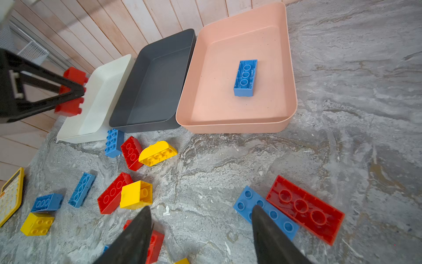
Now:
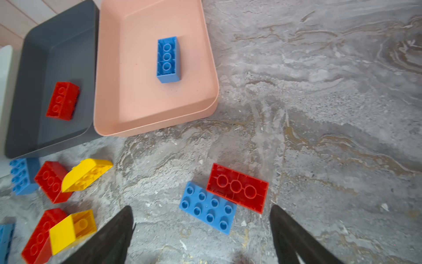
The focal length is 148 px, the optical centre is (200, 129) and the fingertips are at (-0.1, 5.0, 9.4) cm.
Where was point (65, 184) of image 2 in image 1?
[142, 156]
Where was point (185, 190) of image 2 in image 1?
[242, 193]
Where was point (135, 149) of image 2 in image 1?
[199, 145]
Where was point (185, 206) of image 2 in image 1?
[240, 207]
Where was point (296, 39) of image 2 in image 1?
[395, 76]
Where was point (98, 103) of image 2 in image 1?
[181, 101]
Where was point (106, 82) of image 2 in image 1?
[190, 87]
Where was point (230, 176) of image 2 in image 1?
[295, 194]
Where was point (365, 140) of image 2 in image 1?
out of view
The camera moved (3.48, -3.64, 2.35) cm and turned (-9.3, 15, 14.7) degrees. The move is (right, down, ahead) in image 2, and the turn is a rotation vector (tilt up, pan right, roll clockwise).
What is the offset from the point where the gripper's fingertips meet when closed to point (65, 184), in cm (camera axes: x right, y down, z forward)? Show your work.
In image 1: (142, 156)
Lens distortion: small
Corrected for the turn = (142, 156) rotated by (9.3, -15, -14.7) degrees = (101, 155)
Parallax in x = 101 - 65 = 36 px
Pixels from centre = 101 - 200 = -99 px
Depth = (focal length * move right - pixels from centre * move ahead) / parallax = (148 * 3.48 - (-99) * 2.35) / 36 = (515.04 - (-232.65)) / 36 = 747.69 / 36 = 20.8 cm
Right of the camera: about -19.0 cm
Down from the camera: about 7.4 cm
Offset = (right, down, depth) - fingertips = (-19.0, 7.4, 20.8) - (-0.1, 5.0, 9.4) = (-18.9, 2.4, 11.4) cm
Is that point where the fingertips would close? no
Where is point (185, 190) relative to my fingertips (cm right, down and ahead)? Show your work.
In image 1: (242, 193)
Lens distortion: small
Corrected for the turn = (242, 193) rotated by (9.3, -15, -14.7) degrees = (212, 157)
Parallax in y = 157 - 190 = -33 px
Pixels from centre = 157 - 129 = 28 px
Depth = (focal length * move down - pixels from centre * move ahead) / parallax = (148 * (-3.64) - 28 * 2.35) / (-33) = (-538.72 - 65.8) / (-33) = -604.52 / (-33) = 18.3 cm
Right of the camera: about -1.9 cm
Down from the camera: about 7.2 cm
Offset = (right, down, depth) - fingertips = (-1.9, 7.2, 18.3) - (-0.1, 5.0, 9.4) = (-1.8, 2.2, 8.9) cm
Is that point where the fingertips would close? no
